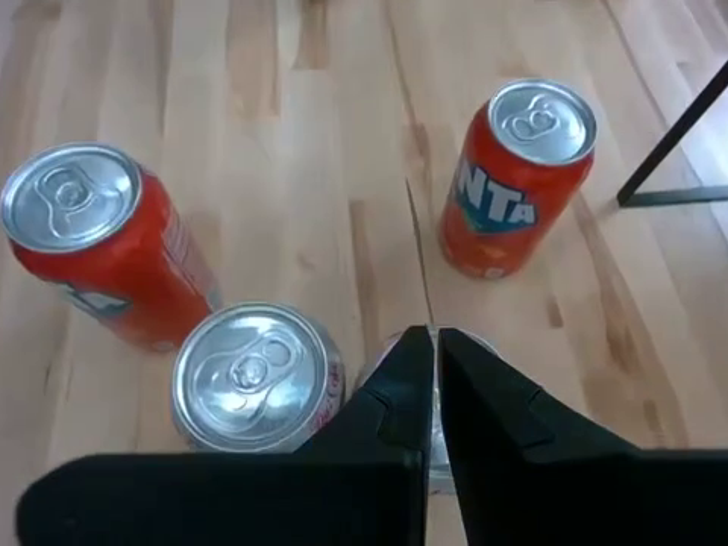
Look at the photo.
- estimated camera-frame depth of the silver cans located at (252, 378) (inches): 7
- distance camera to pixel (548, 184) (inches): 9
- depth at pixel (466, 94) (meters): 0.40
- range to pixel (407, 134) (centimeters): 38
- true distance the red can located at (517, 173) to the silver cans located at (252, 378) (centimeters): 15
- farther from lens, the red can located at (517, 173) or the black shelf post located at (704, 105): black shelf post
